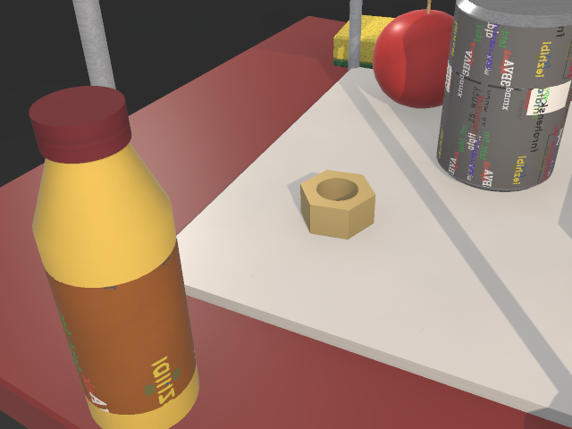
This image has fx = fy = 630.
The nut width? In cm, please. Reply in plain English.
Something like 4.3 cm.
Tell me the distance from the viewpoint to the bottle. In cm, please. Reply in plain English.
Looks like 21.2 cm.
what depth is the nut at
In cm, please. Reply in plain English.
About 35.0 cm from the camera.
